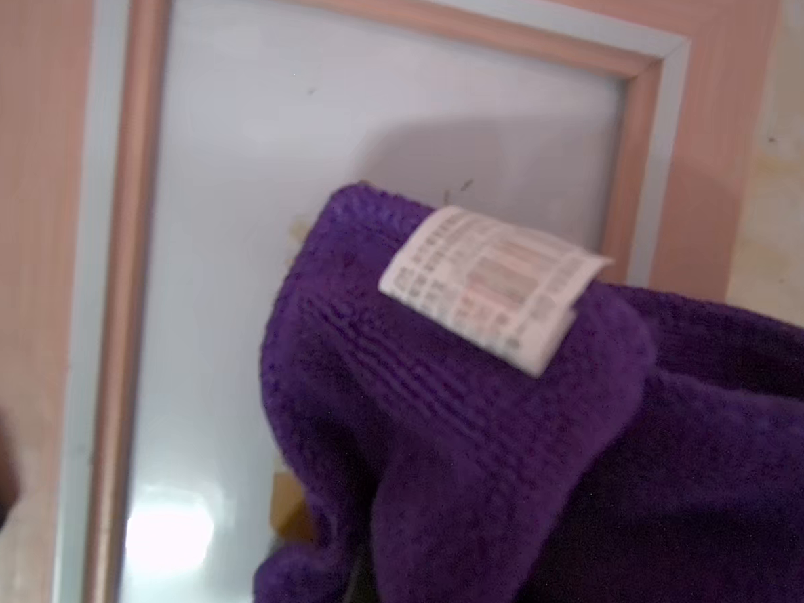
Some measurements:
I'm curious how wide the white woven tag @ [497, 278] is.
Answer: 1.7 centimeters
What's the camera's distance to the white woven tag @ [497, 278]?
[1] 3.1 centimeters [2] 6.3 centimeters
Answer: 2
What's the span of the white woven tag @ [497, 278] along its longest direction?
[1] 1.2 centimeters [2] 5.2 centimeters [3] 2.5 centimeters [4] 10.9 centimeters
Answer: 3
